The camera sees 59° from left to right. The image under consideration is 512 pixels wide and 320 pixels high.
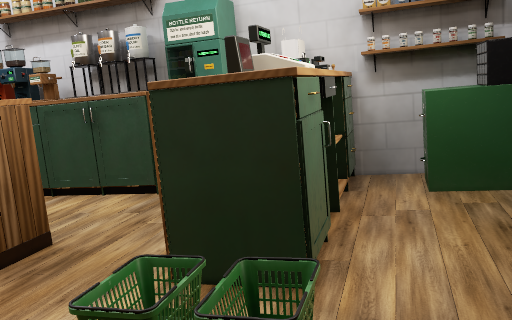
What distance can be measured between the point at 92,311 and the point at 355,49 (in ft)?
10.294

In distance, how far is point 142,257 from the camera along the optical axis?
175.1 centimetres

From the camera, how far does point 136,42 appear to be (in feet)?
13.625

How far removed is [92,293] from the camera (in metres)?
1.481

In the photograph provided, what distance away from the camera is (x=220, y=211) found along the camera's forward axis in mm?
1921

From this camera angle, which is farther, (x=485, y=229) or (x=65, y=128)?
(x=65, y=128)

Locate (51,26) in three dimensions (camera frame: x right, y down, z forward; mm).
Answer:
(-2093, -1366, 4649)

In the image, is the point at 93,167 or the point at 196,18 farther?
the point at 93,167

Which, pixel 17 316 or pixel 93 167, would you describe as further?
pixel 93 167

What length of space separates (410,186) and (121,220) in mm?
2143

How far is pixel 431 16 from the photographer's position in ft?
11.870

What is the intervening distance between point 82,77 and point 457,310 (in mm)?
4168

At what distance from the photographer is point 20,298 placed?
2040 millimetres

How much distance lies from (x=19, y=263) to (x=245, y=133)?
159.0cm

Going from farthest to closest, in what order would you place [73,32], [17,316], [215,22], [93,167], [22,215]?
[73,32], [93,167], [215,22], [22,215], [17,316]

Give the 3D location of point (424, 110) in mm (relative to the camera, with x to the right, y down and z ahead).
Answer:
(1229, -361, 3312)

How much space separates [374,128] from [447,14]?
3.459ft

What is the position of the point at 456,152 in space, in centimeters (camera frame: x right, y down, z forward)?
(138.0, -5.2, 312.8)

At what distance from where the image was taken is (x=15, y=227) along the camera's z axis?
2.541 metres

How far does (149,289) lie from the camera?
1.749 meters

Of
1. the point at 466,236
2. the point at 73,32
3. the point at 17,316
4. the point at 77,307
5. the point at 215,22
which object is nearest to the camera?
the point at 77,307

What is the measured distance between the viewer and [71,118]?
408.4cm

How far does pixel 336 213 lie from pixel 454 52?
175.3cm
